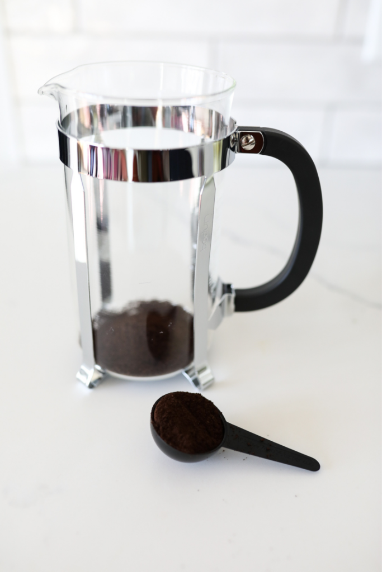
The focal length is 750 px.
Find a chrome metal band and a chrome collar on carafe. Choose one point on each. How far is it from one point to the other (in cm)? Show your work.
Chrome metal band: pixel (145, 161), depth: about 39.1 cm
Chrome collar on carafe: pixel (145, 160), depth: about 39.1 cm
Difference in the image plane: about 0.1 cm
Depth difference = 39.1 - 39.1 = 0.0 cm
Distance = sqrt(difference in the image plane^2 + depth difference^2) = sqrt(0.1^2 + 0.0^2) = 0.1 cm
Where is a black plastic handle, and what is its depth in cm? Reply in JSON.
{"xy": [305, 221], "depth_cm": 45.5}
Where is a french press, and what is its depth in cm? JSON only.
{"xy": [160, 213], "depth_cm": 44.7}
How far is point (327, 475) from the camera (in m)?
0.423
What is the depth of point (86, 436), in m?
0.439
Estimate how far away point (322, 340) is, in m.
0.526
